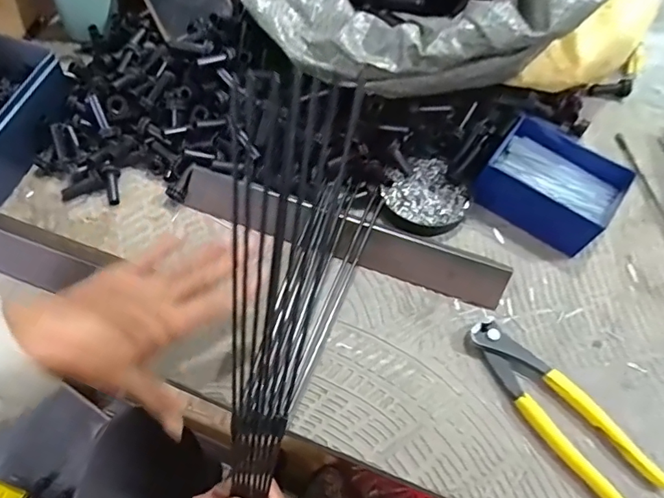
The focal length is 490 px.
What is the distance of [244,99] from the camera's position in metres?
0.439

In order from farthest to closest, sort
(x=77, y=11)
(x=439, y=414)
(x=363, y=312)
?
1. (x=77, y=11)
2. (x=363, y=312)
3. (x=439, y=414)

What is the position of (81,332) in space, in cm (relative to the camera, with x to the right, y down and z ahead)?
(-15.1, 5.0, 27.3)

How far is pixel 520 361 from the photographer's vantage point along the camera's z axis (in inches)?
15.69

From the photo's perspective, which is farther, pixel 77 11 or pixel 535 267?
pixel 77 11

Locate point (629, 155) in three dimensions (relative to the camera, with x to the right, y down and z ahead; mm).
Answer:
(295, -90, 556)

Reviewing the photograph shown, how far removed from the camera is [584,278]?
465mm

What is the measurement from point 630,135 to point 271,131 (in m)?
0.384

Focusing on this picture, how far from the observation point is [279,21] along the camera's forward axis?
450mm

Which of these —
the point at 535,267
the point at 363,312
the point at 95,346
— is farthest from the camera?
the point at 535,267

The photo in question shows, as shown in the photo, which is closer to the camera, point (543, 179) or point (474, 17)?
point (474, 17)

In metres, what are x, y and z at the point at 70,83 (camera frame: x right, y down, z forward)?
(-0.261, -0.163, 0.479)

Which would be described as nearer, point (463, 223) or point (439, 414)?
point (439, 414)

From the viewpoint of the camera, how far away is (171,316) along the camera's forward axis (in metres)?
0.310

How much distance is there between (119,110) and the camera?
1.482 ft

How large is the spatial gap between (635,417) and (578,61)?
31.7cm

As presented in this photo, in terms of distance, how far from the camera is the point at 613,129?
1.904 feet

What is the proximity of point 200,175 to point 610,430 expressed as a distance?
38.6 cm

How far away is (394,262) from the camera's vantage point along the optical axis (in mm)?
432

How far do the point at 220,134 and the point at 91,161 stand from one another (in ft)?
0.395

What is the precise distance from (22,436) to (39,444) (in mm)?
61

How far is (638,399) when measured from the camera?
1.331ft

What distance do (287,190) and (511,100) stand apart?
0.762 ft
